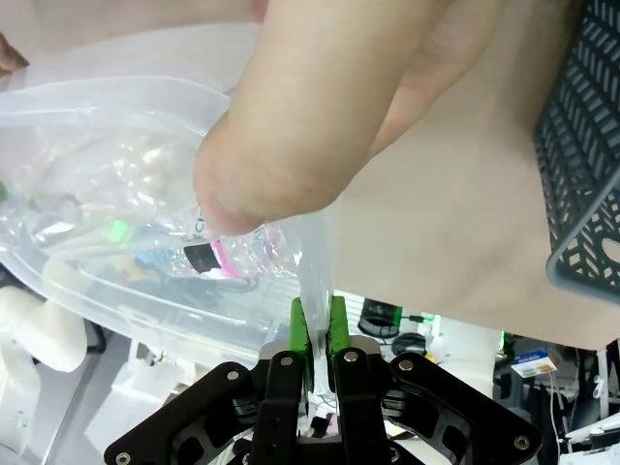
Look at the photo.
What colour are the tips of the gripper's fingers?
Bright green

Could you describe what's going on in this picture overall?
A black gripper with green-edged fingers is holding the rim of a translucent plastic bin that contains clear, crinkly plastic items. A person's hand reaches in over the bin, and a lattice-sided basket sits at the right on a pale beige surface. Cables, a small box and other equipment are visible in the background below.

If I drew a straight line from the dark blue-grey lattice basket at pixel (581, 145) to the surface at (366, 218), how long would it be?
approx. 228 millimeters

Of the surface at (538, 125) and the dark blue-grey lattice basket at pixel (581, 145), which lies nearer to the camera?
the dark blue-grey lattice basket at pixel (581, 145)

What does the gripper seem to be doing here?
Gripping the rim of a plastic bin

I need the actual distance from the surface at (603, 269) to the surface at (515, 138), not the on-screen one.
approx. 123 millimeters

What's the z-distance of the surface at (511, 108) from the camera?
approx. 219 millimeters

